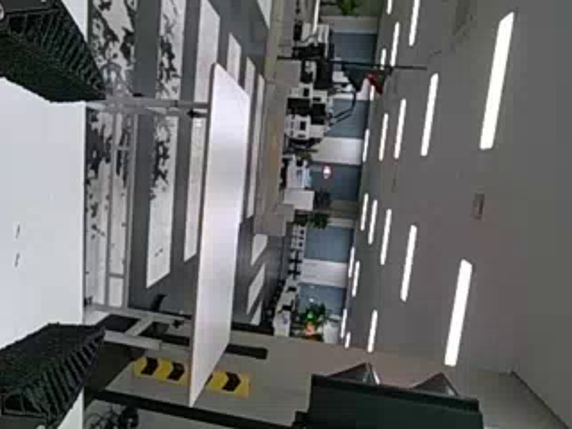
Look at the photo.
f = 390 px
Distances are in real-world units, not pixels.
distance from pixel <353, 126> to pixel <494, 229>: 8.11 meters
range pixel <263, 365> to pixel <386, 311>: 5.02 meters
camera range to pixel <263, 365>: 2.78 meters
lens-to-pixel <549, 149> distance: 2.97 meters
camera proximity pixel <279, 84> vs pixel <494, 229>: pixel <494, 229>
